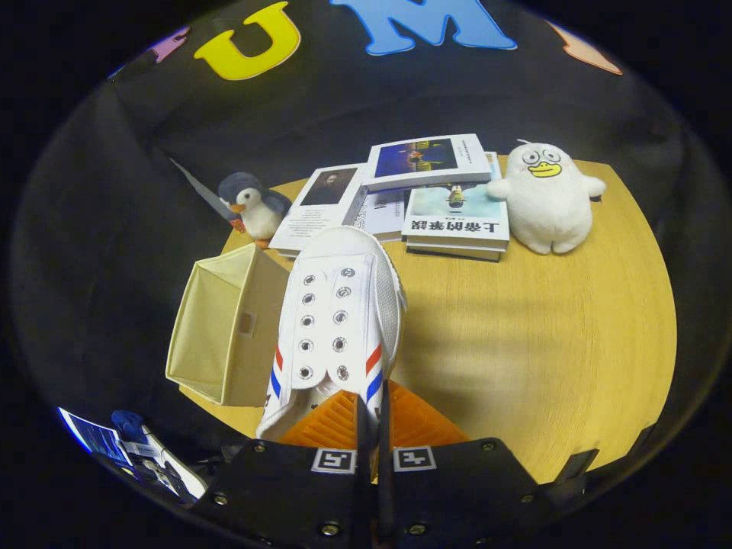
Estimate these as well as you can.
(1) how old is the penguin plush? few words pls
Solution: can't tell from the photo
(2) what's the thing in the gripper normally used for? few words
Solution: wearing on a foot
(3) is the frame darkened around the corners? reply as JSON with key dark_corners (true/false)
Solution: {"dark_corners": true}
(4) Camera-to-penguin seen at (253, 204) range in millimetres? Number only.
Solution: 504
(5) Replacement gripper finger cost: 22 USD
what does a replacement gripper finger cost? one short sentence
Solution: A replacement gripper finger costs 22 USD.
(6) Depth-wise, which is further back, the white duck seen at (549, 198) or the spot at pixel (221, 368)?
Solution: spot at pixel (221, 368)
